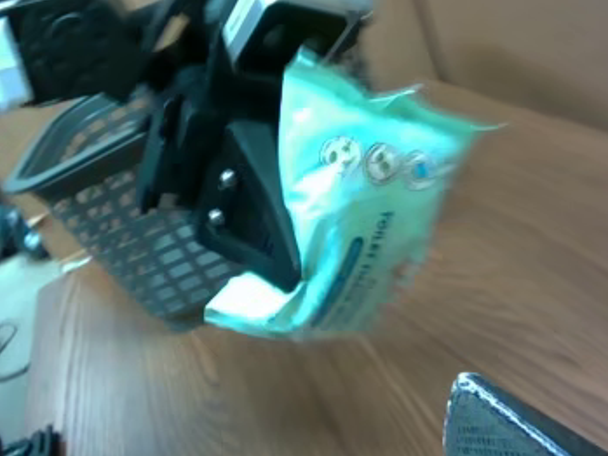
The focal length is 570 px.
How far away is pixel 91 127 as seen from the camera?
718 millimetres

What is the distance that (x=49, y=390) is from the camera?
2.373 ft

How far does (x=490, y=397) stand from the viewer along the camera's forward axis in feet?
0.29

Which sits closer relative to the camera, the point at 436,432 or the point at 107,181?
the point at 436,432

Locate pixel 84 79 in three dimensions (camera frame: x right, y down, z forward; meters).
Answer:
(-0.120, -0.081, 0.291)

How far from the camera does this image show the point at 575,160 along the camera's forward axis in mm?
708

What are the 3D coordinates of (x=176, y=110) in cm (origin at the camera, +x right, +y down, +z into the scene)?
(-6.0, -5.5, 25.6)

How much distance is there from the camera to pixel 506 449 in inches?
3.23

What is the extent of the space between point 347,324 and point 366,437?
0.33 meters

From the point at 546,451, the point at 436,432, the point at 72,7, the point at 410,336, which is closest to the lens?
the point at 546,451

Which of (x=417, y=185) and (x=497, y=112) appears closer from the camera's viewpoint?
(x=417, y=185)

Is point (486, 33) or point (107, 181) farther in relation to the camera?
point (486, 33)

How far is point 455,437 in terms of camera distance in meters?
0.10

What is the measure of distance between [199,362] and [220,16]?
1.518 ft

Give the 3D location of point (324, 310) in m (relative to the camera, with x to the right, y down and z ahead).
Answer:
(0.007, 0.029, 0.208)

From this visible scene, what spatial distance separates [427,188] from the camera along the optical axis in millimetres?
187

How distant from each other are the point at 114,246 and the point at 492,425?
56.1 cm

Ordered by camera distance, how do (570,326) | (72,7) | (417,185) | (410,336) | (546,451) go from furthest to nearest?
1. (410,336)
2. (570,326)
3. (72,7)
4. (417,185)
5. (546,451)

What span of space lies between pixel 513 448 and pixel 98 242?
57.0cm

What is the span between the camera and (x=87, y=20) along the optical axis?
0.909ft

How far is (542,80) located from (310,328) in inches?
27.66

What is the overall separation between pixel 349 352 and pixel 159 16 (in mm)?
401

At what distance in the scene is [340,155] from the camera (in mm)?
186
